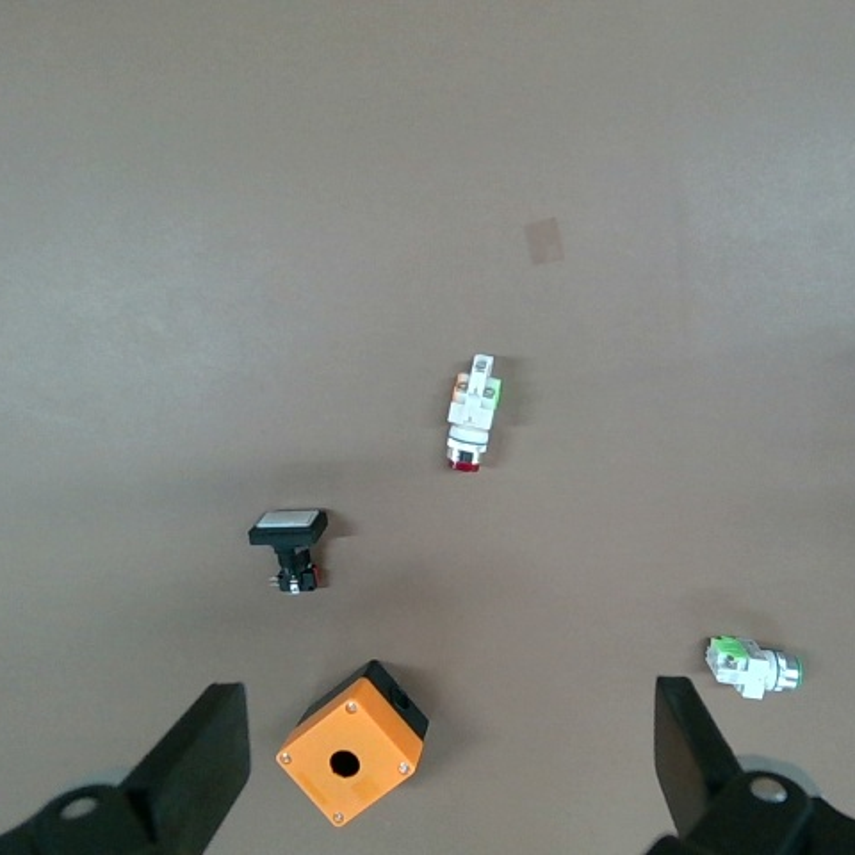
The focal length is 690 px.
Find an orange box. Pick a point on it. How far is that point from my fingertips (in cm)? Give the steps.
Where the fingertips would meet: pixel (455, 696), depth: about 16.4 cm
Orange box: pixel (357, 740), depth: about 48.6 cm
Ahead = object depth - fingertip depth = 48.6 - 16.4 = 32.2 cm
Right of the fingertips: about -9.0 cm
Down from the fingertips: about 15.3 cm
Total distance = sqrt(ahead^2 + right^2 + down^2) = sqrt(32.2^2 + (-9.0)^2 + 15.3^2) = 36.8 cm
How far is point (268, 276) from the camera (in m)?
0.51
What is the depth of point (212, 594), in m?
0.55
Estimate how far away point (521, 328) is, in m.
0.50
